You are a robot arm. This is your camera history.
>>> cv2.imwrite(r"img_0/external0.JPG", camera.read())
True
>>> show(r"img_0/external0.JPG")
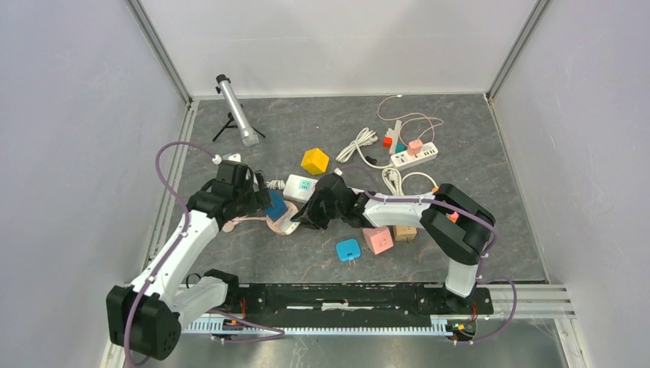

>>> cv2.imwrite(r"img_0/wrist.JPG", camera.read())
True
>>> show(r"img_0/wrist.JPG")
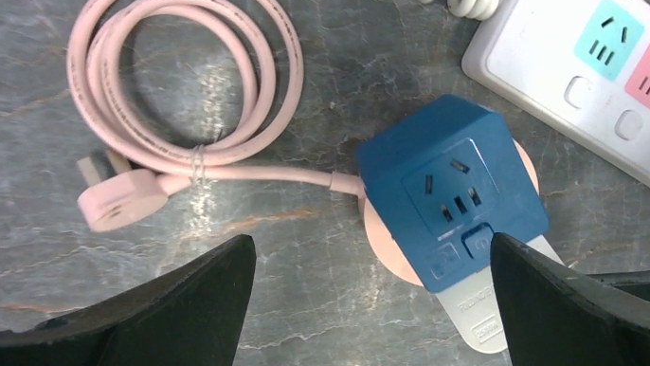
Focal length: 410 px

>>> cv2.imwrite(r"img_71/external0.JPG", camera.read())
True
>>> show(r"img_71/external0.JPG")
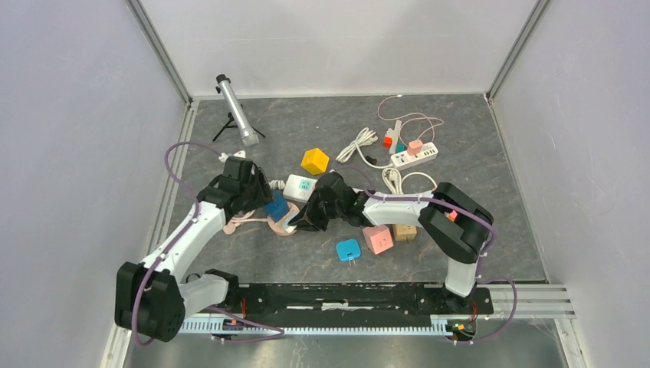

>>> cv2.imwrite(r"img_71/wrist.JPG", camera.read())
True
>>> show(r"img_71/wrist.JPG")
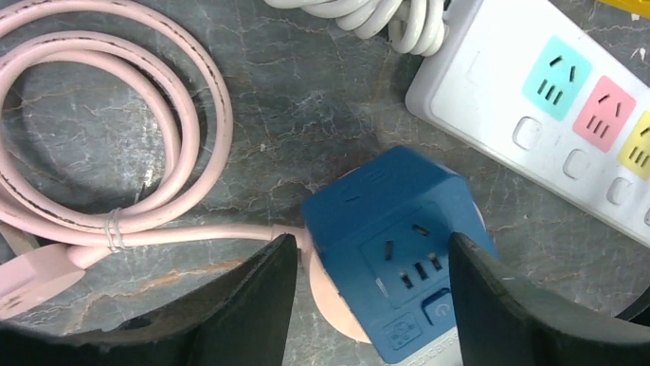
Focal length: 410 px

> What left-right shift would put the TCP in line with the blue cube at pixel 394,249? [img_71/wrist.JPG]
Right by 0.3 inches
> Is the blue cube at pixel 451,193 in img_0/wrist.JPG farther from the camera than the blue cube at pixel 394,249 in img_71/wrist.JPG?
Yes
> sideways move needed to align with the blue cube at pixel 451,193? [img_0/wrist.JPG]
Right by 1.3 inches
